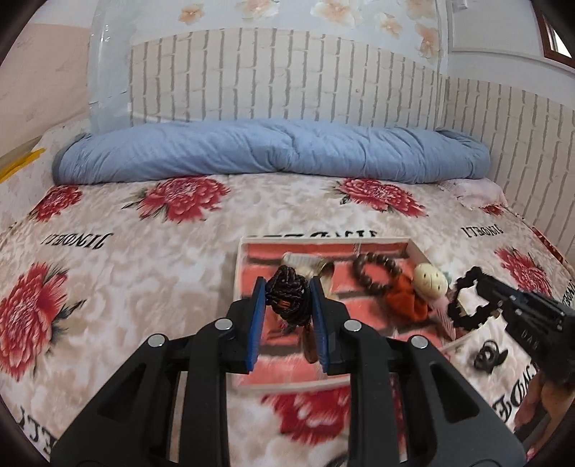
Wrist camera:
Which has the lower depth value, the shallow tray at pixel (413,249) or the flowered bedspread at pixel (143,259)? That's the flowered bedspread.
does the point at (249,195) exceed 30cm in distance from the camera Yes.
For the point at (392,342) and the point at (209,171), which is farther from the camera? The point at (209,171), I'd say.
Distance between the shallow tray at pixel (413,249) and the point at (209,171) please
Use cm. Roughly is fine. Somewhere around 61cm.
What's the spatial distance between the flowered bedspread at pixel (143,259) and the point at (392,342) in cm? Roughly is fine. That's roughly 39cm.
Depth to the point at (205,236), please. Use cm. Roughly is fine. About 41cm.
Quick one: depth of the point at (182,332) in cm? Roughly is fine. Around 23cm.
distance camera the point at (116,202)
Use cm. Roughly is fine. That's 49cm.
